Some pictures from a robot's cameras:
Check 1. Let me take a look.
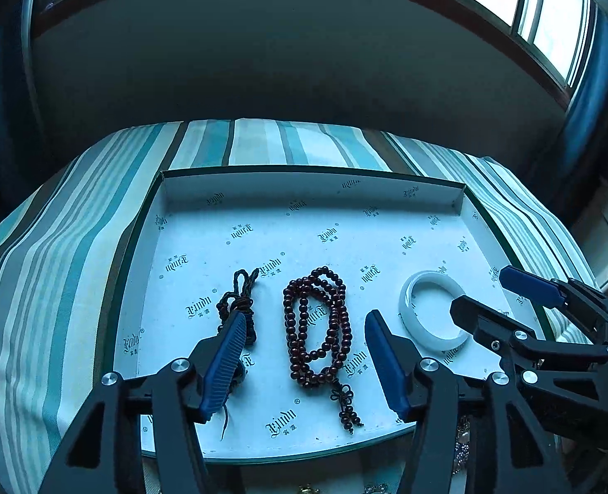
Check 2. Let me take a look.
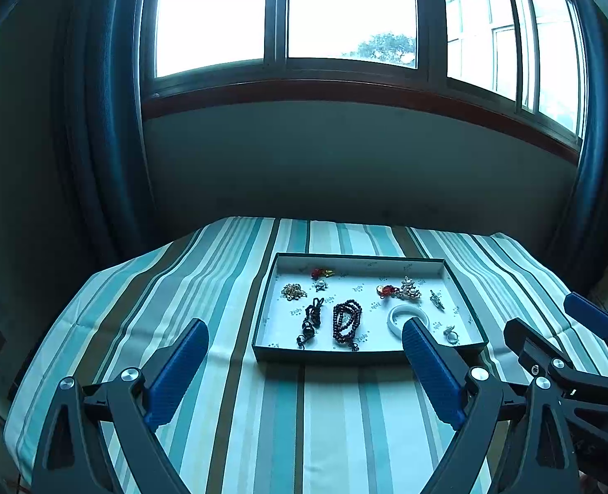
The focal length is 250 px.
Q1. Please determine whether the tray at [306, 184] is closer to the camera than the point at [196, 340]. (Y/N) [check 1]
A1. N

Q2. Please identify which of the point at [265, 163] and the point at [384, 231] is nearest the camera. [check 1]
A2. point at [384, 231]

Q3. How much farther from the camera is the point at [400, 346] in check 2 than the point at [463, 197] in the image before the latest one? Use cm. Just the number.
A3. 6.5

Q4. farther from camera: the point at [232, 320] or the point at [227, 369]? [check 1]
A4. point at [232, 320]

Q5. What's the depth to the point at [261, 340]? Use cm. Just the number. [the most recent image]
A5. 33.1

